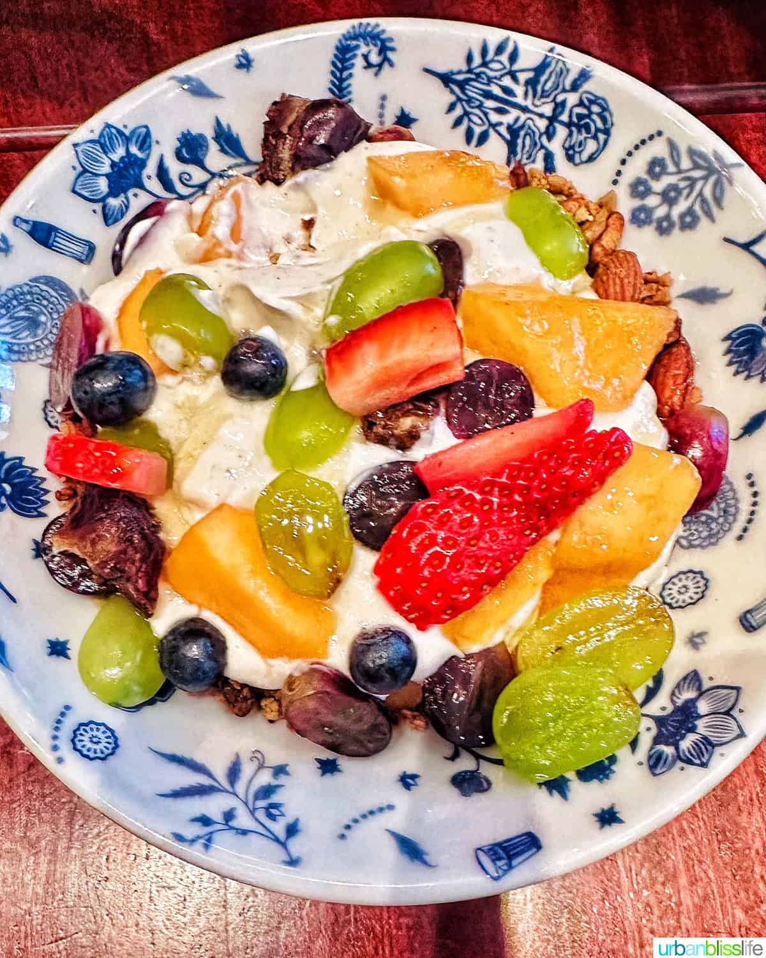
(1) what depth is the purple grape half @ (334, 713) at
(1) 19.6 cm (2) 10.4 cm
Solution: 1
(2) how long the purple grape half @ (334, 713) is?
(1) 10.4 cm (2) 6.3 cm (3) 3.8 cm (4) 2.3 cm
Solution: 4
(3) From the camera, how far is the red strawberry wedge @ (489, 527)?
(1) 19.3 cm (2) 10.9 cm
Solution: 1
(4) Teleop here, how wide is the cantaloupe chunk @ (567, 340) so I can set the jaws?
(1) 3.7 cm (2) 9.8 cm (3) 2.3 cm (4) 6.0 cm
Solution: 3
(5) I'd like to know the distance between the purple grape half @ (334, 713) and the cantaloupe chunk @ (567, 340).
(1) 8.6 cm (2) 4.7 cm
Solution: 1
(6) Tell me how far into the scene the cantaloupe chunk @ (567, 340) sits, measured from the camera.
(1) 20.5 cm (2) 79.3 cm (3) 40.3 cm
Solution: 1
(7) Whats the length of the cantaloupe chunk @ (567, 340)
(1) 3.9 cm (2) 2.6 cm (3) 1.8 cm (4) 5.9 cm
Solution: 1
